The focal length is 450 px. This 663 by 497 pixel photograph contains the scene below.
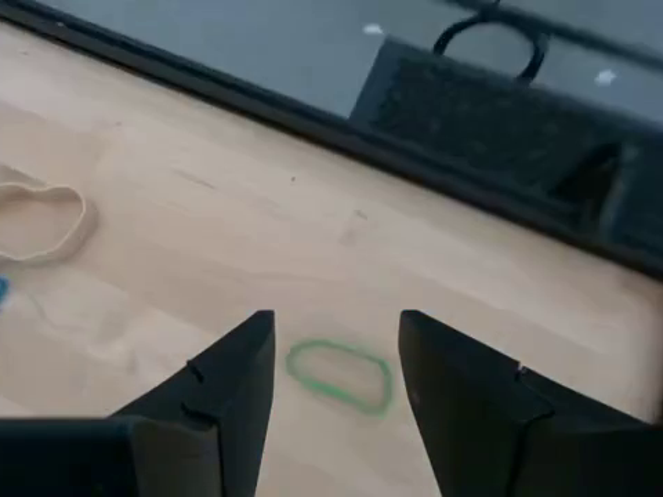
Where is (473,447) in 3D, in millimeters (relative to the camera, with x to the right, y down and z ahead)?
(23, 32, 74)

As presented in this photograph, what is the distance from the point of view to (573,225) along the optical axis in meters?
0.319

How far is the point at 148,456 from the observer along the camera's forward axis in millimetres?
36

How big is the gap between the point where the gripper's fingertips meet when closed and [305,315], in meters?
0.195

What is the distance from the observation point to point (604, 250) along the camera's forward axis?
0.319m

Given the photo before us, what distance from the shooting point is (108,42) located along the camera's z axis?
0.348m

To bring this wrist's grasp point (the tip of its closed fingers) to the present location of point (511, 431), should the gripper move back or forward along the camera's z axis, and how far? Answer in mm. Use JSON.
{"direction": "back", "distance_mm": 46}

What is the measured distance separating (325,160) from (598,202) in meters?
0.186

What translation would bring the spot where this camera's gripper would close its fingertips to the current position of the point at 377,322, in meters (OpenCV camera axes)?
(0.029, 0.030, 0.194)

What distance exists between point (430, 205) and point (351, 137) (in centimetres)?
7.5

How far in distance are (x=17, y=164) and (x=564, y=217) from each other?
0.402m

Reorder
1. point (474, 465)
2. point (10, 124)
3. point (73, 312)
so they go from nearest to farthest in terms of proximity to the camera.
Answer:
1. point (474, 465)
2. point (73, 312)
3. point (10, 124)

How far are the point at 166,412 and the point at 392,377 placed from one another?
25.1cm

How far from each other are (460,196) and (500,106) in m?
0.081

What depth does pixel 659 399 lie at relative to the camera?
299 mm

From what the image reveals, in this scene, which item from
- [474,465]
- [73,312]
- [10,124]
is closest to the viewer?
[474,465]

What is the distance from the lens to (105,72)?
0.352 meters

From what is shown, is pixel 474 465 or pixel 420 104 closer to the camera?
pixel 474 465

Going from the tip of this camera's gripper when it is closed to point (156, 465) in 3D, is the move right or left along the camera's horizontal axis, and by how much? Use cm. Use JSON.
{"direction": "left", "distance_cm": 1.6}

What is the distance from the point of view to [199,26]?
37.4 centimetres

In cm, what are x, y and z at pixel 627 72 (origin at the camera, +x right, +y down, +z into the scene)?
(23.7, -14.2, 38.2)

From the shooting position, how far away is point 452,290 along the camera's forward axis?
1.028 feet

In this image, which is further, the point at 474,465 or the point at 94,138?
the point at 94,138

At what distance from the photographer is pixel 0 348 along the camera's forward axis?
28.0 cm

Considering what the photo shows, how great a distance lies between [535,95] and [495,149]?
0.183 ft

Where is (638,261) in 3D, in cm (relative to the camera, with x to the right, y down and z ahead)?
(20.3, 0.9, 31.5)
